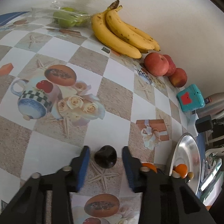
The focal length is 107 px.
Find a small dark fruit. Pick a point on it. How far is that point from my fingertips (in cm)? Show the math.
Where the fingertips would meet: pixel (104, 148), depth ~ 13.1 cm
Small dark fruit: pixel (105, 159), depth ~ 11.4 cm
Forward = object depth - fingertip depth = 11.4 - 13.1 = -1.7 cm
Right of the fingertips ~ 0.1 cm
Down from the fingertips ~ 0.9 cm
Total distance = sqrt(forward**2 + right**2 + down**2) = sqrt((-1.7)**2 + 0.1**2 + 0.9**2) = 1.9 cm
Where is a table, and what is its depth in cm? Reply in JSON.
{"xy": [61, 50], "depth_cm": 15.4}
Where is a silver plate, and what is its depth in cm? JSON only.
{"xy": [185, 149], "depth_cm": 23.3}
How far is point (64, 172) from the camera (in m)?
0.072
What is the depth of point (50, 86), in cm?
13.0
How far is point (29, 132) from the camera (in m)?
0.103
